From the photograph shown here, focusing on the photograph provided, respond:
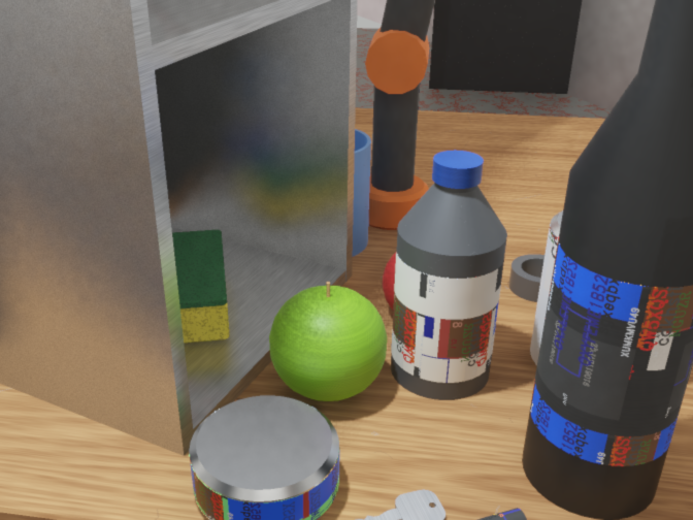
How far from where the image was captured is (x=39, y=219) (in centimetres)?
43.0

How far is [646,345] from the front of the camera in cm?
37.7

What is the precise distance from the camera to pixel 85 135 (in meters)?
0.385

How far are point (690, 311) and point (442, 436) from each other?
0.178 m

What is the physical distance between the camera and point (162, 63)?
0.368 meters

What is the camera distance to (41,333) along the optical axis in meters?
0.478

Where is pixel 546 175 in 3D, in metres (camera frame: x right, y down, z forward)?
(0.219, -0.093, 0.861)

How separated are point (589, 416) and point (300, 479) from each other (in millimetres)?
154

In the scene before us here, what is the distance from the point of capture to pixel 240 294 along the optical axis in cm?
61.2

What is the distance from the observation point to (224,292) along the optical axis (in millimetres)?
546

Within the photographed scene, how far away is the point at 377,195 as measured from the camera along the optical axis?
727mm

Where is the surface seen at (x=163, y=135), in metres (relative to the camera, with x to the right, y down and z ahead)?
(-0.161, -0.109, 0.670)

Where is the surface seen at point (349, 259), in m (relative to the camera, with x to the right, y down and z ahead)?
(0.002, 0.000, 0.649)

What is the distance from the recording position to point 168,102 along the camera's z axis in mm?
652

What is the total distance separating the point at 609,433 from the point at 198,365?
26.9 centimetres
